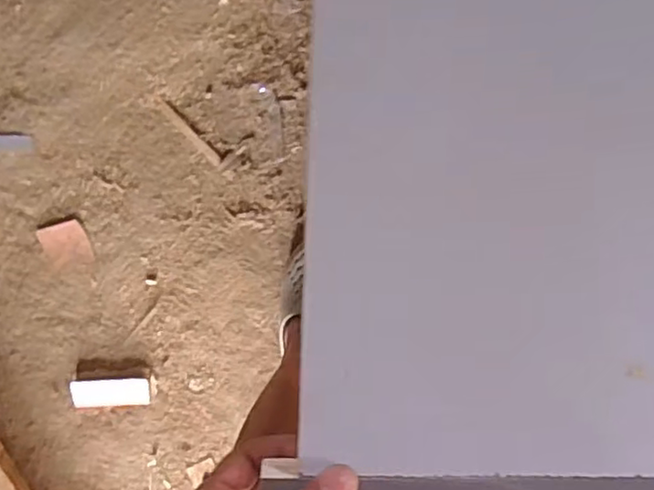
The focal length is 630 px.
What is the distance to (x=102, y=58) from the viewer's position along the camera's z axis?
46.12 inches

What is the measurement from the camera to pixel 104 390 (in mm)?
1244

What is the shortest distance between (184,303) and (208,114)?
0.365 metres

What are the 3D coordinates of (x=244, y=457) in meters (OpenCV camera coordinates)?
(-0.048, 0.123, 0.365)

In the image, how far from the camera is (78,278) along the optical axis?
48.29 inches

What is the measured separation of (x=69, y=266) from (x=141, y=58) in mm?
418

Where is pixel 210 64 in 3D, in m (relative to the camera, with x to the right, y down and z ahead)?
(-0.217, -0.334, 1.176)

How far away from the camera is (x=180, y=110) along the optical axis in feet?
3.890

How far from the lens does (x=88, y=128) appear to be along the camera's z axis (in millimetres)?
1188

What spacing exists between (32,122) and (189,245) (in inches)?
14.31

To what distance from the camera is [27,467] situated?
1.241 m

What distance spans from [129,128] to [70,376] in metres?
0.495

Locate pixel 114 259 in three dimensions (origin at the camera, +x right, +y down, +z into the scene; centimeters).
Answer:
(-40.8, 2.7, 122.1)

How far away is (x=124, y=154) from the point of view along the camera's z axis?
1.200 meters

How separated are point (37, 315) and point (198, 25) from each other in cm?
63.1

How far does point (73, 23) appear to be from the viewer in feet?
3.828

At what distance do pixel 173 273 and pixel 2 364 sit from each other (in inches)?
14.65

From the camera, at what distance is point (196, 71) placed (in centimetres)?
117.5
